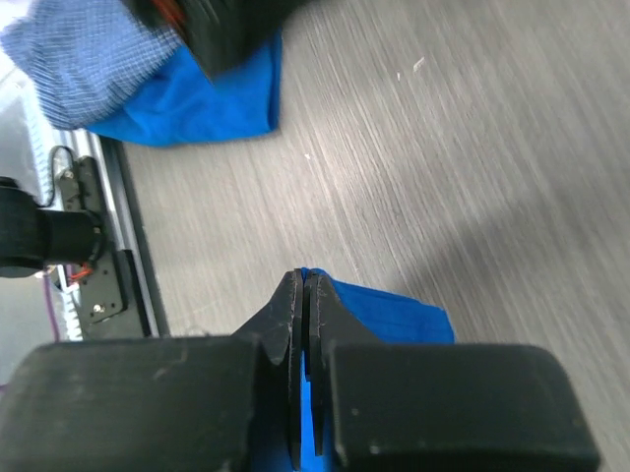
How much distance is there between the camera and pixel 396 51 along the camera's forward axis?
1.038 feet

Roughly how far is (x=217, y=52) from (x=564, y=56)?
0.801ft

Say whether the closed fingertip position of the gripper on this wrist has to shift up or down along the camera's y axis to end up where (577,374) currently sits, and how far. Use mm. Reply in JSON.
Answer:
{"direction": "down", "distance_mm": 75}

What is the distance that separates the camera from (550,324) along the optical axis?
0.262m

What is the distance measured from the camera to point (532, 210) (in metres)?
0.270

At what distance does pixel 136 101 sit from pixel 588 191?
42.3 centimetres

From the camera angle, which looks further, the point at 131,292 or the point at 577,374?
the point at 131,292

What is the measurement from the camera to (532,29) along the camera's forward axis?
273 mm

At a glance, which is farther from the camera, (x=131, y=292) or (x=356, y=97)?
(x=131, y=292)

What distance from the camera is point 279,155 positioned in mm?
363

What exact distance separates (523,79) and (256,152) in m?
0.232

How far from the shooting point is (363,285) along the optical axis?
1.059 ft

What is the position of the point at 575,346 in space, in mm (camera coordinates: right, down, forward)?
(174, 75, 256)

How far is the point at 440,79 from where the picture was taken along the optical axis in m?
0.300

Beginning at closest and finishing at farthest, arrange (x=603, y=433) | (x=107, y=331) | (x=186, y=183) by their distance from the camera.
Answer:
(x=603, y=433)
(x=186, y=183)
(x=107, y=331)

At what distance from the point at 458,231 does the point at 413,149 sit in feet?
0.242

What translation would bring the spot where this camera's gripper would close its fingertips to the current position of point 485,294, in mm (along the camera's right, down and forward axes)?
(127, 25, 132)

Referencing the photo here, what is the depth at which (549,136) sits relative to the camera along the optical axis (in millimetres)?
266

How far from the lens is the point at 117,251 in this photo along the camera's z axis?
44.8cm

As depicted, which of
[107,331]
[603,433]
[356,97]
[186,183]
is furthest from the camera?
[107,331]

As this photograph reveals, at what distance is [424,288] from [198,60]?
0.736 ft

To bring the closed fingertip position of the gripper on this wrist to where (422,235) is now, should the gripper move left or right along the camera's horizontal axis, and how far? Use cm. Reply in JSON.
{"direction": "right", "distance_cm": 8.6}

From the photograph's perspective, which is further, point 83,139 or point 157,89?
point 83,139

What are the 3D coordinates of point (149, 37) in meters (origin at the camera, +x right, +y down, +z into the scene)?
(-0.158, -0.187, 0.361)

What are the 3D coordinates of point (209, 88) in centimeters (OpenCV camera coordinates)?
(-10.7, -14.7, 38.3)

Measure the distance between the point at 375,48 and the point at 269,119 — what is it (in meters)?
0.111

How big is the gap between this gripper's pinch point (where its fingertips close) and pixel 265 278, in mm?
222
